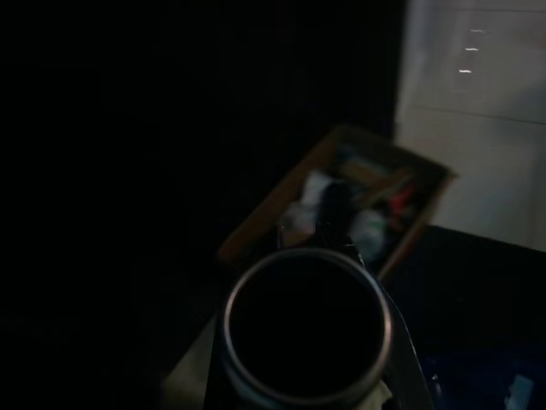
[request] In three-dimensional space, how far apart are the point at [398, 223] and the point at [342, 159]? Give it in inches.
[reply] 6.1 inches
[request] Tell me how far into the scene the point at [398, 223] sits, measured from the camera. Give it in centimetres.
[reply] 55.7 centimetres
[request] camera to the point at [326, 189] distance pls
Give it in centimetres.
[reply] 59.5 centimetres
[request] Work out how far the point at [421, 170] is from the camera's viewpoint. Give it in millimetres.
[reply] 580 millimetres
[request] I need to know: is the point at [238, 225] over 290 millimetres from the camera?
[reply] yep
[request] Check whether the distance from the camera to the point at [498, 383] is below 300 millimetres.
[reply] nope
